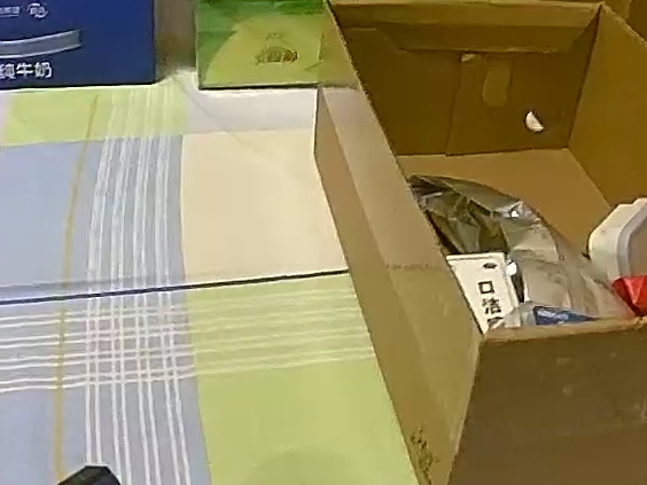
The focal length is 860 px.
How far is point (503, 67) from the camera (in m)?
0.622
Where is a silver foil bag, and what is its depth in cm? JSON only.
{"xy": [485, 213], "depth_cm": 49.3}
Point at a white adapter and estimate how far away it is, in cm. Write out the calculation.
Pixel: (631, 236)
Edge pixels: (620, 204), (635, 274)
Apparent span = √((635 - 620)² + (274 - 204)²) = 72 px
Real span ≈ 4.4 cm
Distance = focal length × real span / apparent span = 860 × 4.4 / 72 = 52.6 cm
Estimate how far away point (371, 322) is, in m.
0.492
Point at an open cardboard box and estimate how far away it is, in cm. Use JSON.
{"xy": [646, 408], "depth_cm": 36.9}
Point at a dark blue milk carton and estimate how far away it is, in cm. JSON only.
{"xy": [26, 41], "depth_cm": 64.5}
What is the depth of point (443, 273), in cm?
34.5
